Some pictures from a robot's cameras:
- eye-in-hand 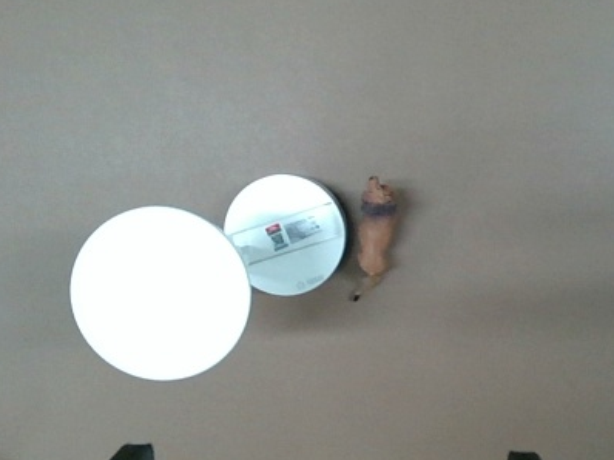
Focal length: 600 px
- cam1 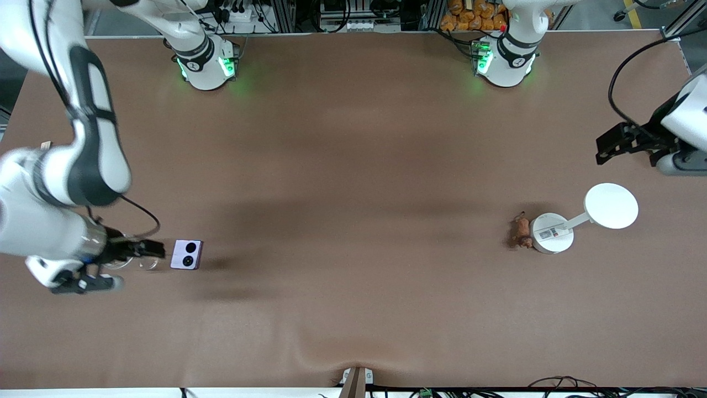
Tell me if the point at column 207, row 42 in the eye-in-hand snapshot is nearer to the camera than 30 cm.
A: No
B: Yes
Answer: A
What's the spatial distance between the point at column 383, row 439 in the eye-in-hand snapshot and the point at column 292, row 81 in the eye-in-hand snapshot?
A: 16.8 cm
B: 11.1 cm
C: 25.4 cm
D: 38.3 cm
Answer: D
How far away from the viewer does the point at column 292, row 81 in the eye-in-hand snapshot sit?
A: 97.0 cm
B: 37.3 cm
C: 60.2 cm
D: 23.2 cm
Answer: C
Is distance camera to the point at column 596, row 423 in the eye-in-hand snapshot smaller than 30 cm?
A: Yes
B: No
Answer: B
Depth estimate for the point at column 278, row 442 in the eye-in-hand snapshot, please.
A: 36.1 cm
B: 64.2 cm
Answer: B
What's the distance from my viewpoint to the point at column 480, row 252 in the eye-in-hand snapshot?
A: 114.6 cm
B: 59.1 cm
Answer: B
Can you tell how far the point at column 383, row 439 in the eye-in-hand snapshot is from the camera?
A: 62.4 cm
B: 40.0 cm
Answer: A
